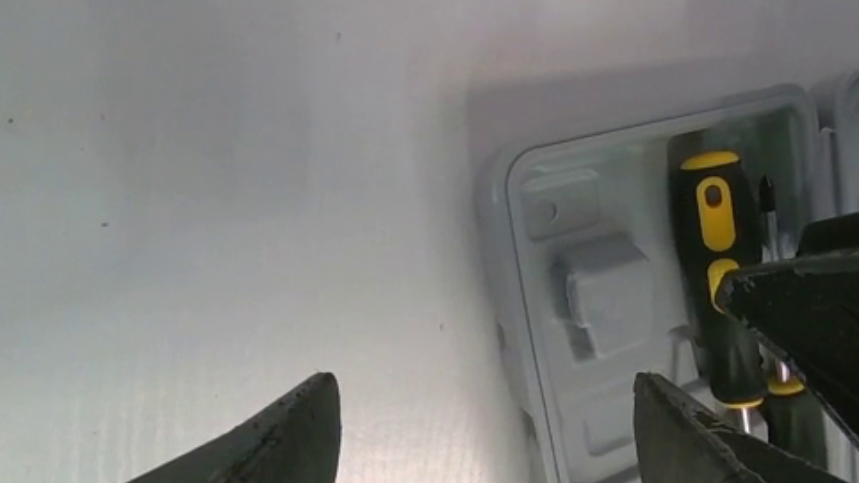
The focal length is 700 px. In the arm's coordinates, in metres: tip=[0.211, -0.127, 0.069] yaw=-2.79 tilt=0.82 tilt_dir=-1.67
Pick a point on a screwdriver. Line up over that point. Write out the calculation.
Screwdriver: at (717, 241)
Going straight down, the gripper lands at: (402, 340)
Gap right in the picture ≈ 0.093 m
Gap up in the picture ≈ 0.027 m
Picture right, in the arm's axes = (cos(yaw), sin(yaw)) = (cos(-2.79), sin(-2.79)) = (-0.939, -0.344)
Picture up, in the arm's axes = (-sin(yaw), cos(yaw)) = (0.344, -0.939)
Move = gap right * picture right + gap up * picture up = 0.093 * (-0.939, -0.344) + 0.027 * (0.344, -0.939) = (-0.078, -0.057) m
Goal = tip + move = (0.211, -0.127) + (-0.078, -0.057) = (0.133, -0.184) m
Length of the move = sqrt((-0.078)^2 + (-0.057)^2) = 0.097 m
Lined up to begin with (within 0.02 m)? 0.097 >= 0.02, so no
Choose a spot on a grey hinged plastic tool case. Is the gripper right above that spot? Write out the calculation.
Grey hinged plastic tool case: at (580, 252)
Going straight down, the gripper lands at: (402, 340)
Gap right in the picture ≈ 0.054 m
Gap up in the picture ≈ 0.024 m
Picture right, in the arm's axes = (cos(yaw), sin(yaw)) = (cos(-2.79), sin(-2.79)) = (-0.939, -0.344)
Picture up, in the arm's axes = (-sin(yaw), cos(yaw)) = (0.344, -0.939)
Move = gap right * picture right + gap up * picture up = 0.054 * (-0.939, -0.344) + 0.024 * (0.344, -0.939) = (-0.042, -0.041) m
Goal = tip + move = (0.211, -0.127) + (-0.042, -0.041) = (0.169, -0.168) m
Length of the move = sqrt((-0.042)^2 + (-0.041)^2) = 0.059 m
Lined up (within 0.02 m)? 0.059 >= 0.02, so no
